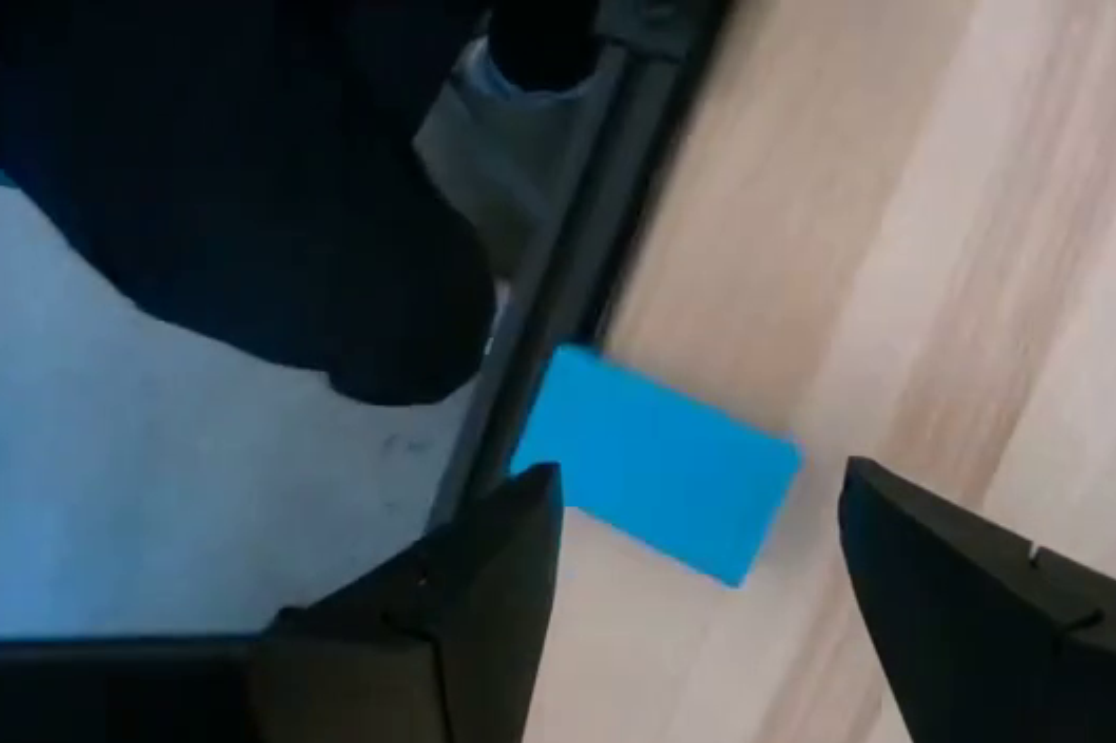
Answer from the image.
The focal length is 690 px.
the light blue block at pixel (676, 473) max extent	61mm.
